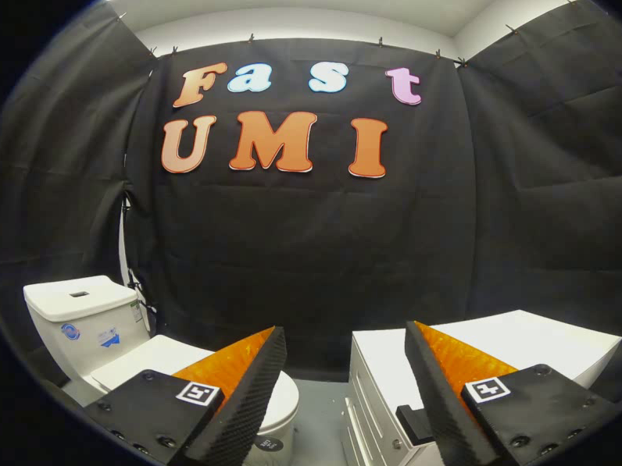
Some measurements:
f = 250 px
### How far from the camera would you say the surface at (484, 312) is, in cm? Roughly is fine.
~101 centimeters

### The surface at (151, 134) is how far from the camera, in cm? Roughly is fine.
~119 centimeters

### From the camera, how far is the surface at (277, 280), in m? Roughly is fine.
~1.18 meters

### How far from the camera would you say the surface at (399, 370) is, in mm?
~391 millimeters

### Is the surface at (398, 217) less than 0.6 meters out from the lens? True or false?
false

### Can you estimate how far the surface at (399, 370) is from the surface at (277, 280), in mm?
~850 millimeters

